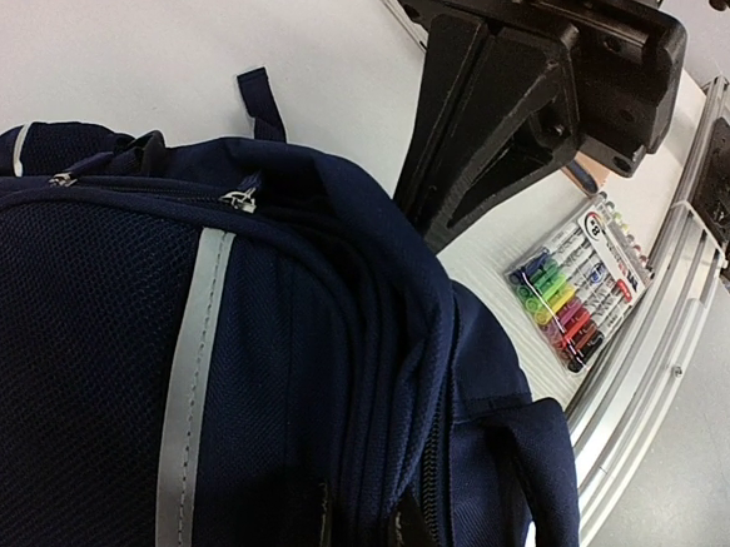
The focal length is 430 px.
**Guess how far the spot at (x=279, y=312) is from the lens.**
109 mm.

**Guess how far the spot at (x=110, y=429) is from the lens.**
90 mm.

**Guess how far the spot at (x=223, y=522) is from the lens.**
87 mm.

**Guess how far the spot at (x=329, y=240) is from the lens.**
112 mm.

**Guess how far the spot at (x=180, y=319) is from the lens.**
102 mm.

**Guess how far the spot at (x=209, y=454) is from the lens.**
91 mm.

